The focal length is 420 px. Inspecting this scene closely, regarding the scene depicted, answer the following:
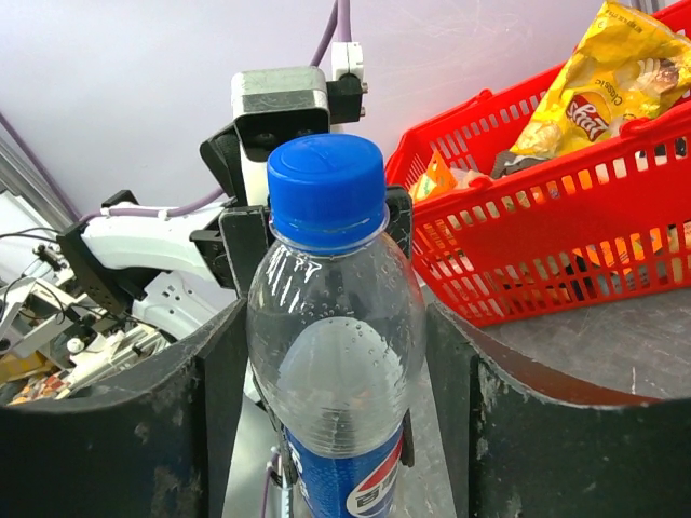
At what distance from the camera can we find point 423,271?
56.6 cm

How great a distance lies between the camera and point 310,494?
16.9 cm

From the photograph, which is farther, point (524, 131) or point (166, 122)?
point (166, 122)

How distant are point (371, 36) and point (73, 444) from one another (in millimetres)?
741

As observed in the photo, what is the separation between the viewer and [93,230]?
43.7 cm

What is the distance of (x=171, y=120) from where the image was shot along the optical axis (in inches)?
27.38

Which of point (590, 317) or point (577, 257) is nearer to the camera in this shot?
point (577, 257)

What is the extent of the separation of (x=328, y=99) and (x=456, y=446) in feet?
0.498

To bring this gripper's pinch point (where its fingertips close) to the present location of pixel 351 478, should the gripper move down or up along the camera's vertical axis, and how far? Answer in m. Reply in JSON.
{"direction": "down", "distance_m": 0.060}

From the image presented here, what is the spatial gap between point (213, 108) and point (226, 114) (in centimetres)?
2.2

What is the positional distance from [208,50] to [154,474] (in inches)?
28.11

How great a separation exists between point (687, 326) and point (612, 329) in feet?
0.233

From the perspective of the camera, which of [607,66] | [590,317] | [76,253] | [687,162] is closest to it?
[687,162]

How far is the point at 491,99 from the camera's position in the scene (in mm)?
671

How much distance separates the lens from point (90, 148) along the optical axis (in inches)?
27.57

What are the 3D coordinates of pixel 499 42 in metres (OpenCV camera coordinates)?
(0.258, -0.361, 0.695)

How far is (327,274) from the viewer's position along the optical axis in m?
0.111

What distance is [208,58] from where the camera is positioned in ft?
2.173

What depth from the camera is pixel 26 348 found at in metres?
0.769

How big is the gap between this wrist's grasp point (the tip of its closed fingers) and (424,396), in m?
0.479

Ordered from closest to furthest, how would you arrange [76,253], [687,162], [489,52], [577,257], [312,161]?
[312,161] < [687,162] < [76,253] < [577,257] < [489,52]

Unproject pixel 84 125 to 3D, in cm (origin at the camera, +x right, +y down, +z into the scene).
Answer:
(-42.3, -22.0, 68.5)

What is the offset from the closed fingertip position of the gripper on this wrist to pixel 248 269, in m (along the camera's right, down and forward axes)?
(-0.043, -0.013, 0.052)

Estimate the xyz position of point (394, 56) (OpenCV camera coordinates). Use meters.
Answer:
(0.084, -0.337, 0.696)

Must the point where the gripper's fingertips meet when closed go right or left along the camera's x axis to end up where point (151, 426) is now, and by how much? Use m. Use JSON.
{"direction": "left", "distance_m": 0.030}

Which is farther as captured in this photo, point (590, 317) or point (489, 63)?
point (489, 63)

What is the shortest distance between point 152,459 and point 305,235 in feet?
0.183
